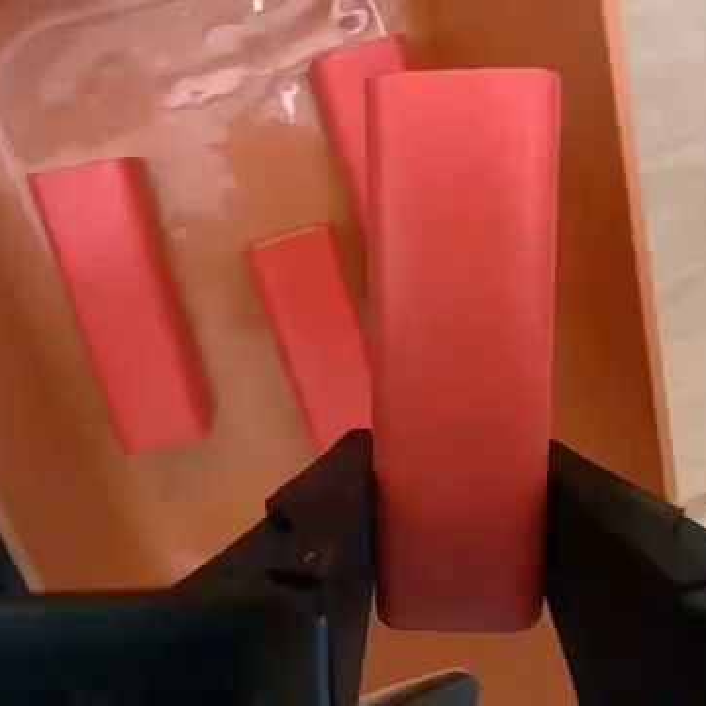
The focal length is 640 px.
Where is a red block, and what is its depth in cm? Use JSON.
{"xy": [463, 336], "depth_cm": 8.2}
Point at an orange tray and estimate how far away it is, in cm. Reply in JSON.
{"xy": [34, 485], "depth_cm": 14.4}
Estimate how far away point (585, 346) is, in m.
0.140
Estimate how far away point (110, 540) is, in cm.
17.5
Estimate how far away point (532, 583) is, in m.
0.088
